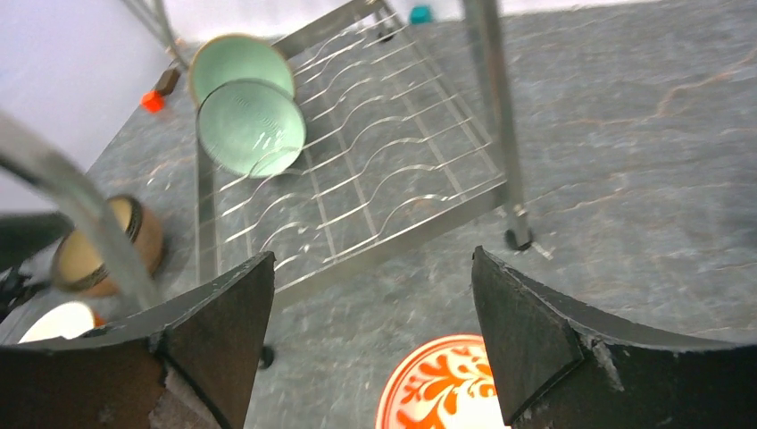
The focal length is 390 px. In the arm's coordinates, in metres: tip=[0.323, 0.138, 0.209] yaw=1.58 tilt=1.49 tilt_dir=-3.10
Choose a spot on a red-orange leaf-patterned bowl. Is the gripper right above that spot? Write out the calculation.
Red-orange leaf-patterned bowl: pixel (440, 393)
Where the gripper would land: (445, 353)
Offset right in the picture ≈ -0.011 m
Offset up in the picture ≈ -0.021 m
Picture right, in the arm's axes = (cos(yaw), sin(yaw)) = (cos(1.58), sin(1.58)) = (-0.009, 1.000)
Picture up, in the arm's axes = (-sin(yaw), cos(yaw)) = (-1.000, -0.009)
Move = offset right * picture right + offset up * picture up = -0.011 * (-0.009, 1.000) + (-0.021) * (-1.000, -0.009) = (0.021, -0.011) m
Target = tip + move = (0.323, 0.138) + (0.021, -0.011) = (0.344, 0.127) m
Length of the move = sqrt(0.021^2 + (-0.011)^2) = 0.024 m
Lined up (within 0.02 m)? 0.024 >= 0.02, so no
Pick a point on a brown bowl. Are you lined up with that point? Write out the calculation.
Brown bowl: pixel (79, 273)
Where the gripper would land: (445, 353)
Offset right in the picture ≈ -0.398 m
Offset up in the picture ≈ 0.115 m
Picture right, in the arm's axes = (cos(yaw), sin(yaw)) = (cos(1.58), sin(1.58)) = (-0.009, 1.000)
Picture up, in the arm's axes = (-sin(yaw), cos(yaw)) = (-1.000, -0.009)
Move = offset right * picture right + offset up * picture up = -0.398 * (-0.009, 1.000) + 0.115 * (-1.000, -0.009) = (-0.111, -0.399) m
Target = tip + move = (0.323, 0.138) + (-0.111, -0.399) = (0.212, -0.261) m
Length of the move = sqrt((-0.111)^2 + (-0.399)^2) = 0.414 m
Lined up (within 0.02 m)? 0.414 >= 0.02, so no
